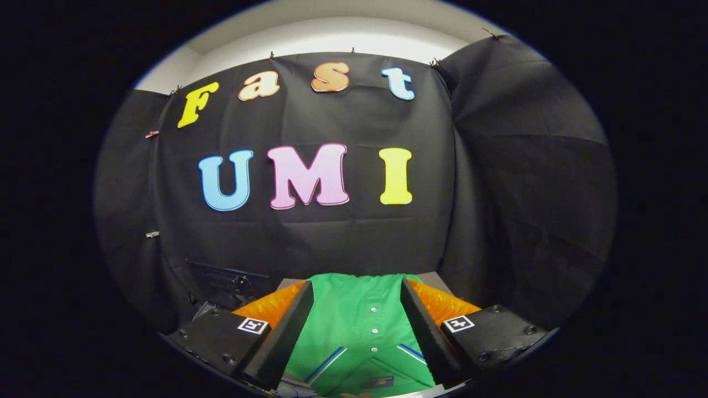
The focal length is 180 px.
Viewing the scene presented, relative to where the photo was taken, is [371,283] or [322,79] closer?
[371,283]

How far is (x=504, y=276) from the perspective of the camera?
51.4 centimetres

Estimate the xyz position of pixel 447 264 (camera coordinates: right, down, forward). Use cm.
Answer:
(48.0, 36.0, 85.1)

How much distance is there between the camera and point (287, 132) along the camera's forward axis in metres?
0.723

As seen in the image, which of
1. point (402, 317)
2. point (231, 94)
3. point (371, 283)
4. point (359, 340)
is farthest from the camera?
point (231, 94)

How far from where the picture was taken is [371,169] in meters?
0.806

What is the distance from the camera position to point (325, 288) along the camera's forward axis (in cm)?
32.3

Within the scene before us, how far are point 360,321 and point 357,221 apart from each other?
1.991 ft

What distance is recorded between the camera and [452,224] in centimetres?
82.1

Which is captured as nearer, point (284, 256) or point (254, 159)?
point (254, 159)

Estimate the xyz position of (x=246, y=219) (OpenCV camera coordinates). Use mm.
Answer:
(-529, 72, 739)

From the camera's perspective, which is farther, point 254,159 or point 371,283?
point 254,159

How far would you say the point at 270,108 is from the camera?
2.257ft

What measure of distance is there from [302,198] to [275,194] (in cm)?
12.6

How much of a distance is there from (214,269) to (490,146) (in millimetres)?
1110

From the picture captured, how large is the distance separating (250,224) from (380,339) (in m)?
0.786

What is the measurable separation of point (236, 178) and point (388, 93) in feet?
2.978

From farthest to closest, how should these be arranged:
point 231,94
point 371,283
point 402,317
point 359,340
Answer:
1. point 231,94
2. point 371,283
3. point 402,317
4. point 359,340

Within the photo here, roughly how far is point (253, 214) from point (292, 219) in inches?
7.76

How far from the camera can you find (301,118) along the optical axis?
72.3 cm

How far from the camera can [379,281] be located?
35.5cm

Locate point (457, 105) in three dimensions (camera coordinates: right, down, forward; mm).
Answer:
(512, -605, 698)

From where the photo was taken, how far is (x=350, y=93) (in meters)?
0.739
